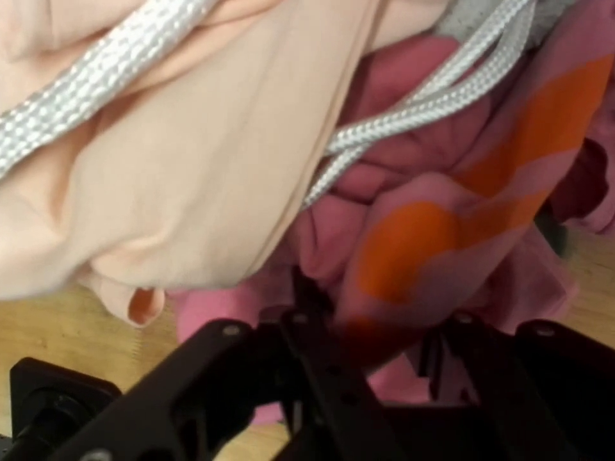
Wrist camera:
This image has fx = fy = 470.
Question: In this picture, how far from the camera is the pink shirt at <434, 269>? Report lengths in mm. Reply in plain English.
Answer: The camera sees the pink shirt at <434, 269> at a depth of 124 mm.

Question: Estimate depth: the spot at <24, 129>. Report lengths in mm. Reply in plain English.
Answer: The spot at <24, 129> sits 130 mm from the camera.

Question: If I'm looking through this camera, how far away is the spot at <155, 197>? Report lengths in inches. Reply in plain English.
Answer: The camera sees the spot at <155, 197> at a depth of 4.8 in.

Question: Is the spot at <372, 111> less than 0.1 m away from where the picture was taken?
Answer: No

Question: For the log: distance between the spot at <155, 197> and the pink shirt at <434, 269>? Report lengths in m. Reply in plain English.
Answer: Between the spot at <155, 197> and the pink shirt at <434, 269>, the distance is 0.076 m.

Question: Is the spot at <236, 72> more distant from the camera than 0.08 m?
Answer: Yes

